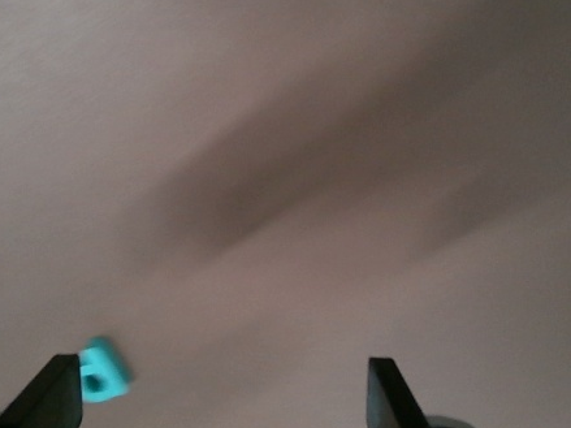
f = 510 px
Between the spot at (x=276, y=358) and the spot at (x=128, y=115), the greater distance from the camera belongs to the spot at (x=276, y=358).
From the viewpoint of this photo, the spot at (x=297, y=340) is twenty-four centimetres away.
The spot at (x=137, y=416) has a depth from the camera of twenty-six centimetres.
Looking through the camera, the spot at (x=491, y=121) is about twenty centimetres away.
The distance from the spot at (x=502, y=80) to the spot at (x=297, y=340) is fourteen centimetres.
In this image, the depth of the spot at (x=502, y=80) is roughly nineteen centimetres.
